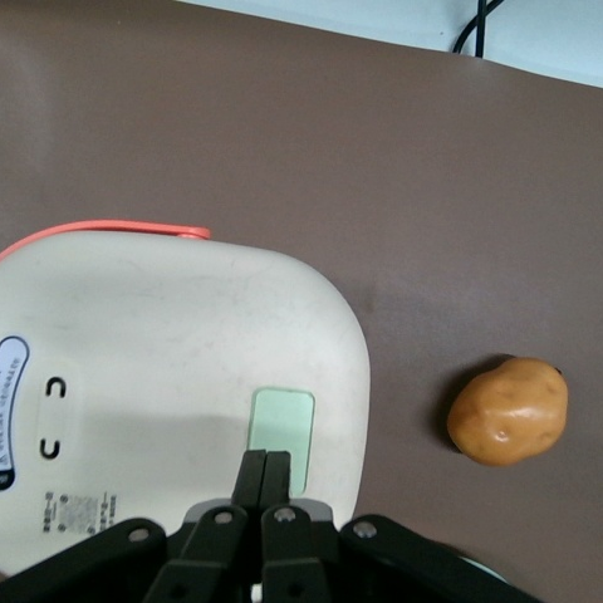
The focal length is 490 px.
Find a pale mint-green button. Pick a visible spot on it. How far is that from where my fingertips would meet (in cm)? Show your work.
Where the fingertips would meet: at (271, 468), depth: about 15.5 cm
Pale mint-green button: at (280, 426), depth: about 19.8 cm
Ahead = object depth - fingertip depth = 19.8 - 15.5 = 4.3 cm
Right of the fingertips: about 0.1 cm
Down from the fingertips: about -0.3 cm
Distance = sqrt(ahead^2 + right^2 + down^2) = sqrt(4.3^2 + 0.1^2 + (-0.3)^2) = 4.3 cm
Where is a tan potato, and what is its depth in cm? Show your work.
Pixel: (506, 417)
Edges: (453, 442), (566, 385)
Span in pixels = sqrt((566 - 453)^2 + (442 - 385)^2) = 127 px
True span: about 8.8 cm
Distance from the camera = focal length * true span / span in pixels = 490 * 8.8 / 127 = 34.0 cm
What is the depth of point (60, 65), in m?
0.39
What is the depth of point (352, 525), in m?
0.10
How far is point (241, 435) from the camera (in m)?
0.20
